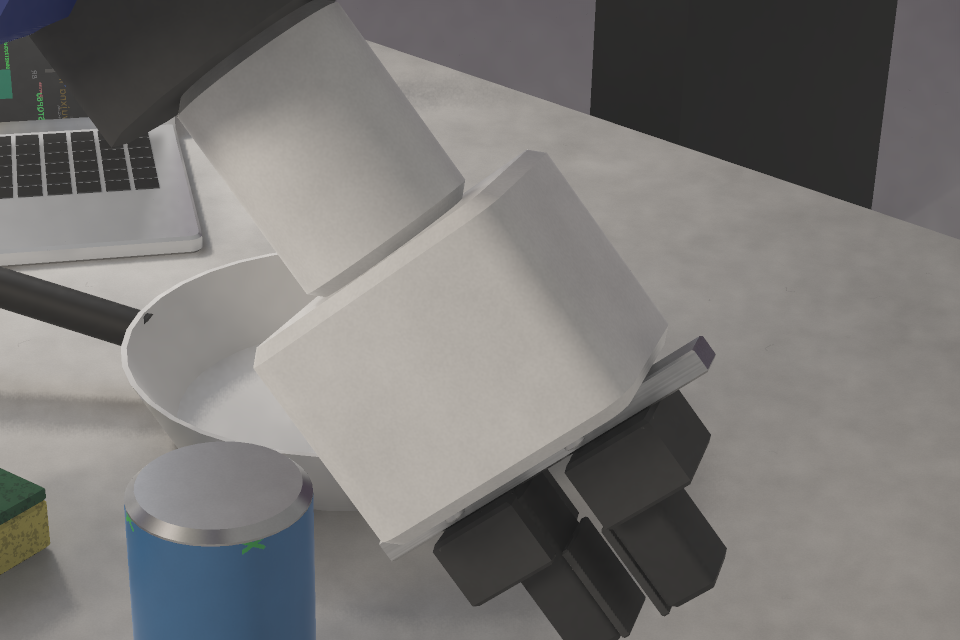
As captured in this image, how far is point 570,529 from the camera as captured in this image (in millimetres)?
442

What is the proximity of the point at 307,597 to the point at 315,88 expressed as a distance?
38.8cm

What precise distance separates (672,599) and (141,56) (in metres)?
0.167

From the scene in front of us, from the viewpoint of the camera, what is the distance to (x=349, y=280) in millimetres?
415

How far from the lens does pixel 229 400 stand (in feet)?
3.358

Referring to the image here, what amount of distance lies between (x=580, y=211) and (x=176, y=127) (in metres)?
1.002

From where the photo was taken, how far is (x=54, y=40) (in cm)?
40.3

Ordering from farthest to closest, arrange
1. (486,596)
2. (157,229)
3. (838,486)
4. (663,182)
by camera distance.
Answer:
(663,182)
(157,229)
(838,486)
(486,596)

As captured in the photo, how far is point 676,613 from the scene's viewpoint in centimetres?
86.5

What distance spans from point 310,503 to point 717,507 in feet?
0.900

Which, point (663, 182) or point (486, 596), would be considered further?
point (663, 182)

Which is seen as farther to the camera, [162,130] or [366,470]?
[162,130]

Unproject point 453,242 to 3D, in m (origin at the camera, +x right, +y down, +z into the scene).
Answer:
(-0.006, -0.016, 0.396)

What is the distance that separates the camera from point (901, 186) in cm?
296.4

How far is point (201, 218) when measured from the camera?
124.9 cm

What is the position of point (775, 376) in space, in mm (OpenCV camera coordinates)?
(167, 32, 1071)

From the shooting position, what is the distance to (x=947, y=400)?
1051mm

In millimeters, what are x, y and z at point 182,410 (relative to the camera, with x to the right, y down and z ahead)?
(-159, 48, 1013)

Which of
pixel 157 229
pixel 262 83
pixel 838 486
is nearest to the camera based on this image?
pixel 262 83

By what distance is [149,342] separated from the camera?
1.017 metres

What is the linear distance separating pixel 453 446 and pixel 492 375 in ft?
0.064

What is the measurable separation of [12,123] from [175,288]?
1.164 ft

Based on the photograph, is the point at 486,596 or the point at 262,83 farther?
the point at 486,596
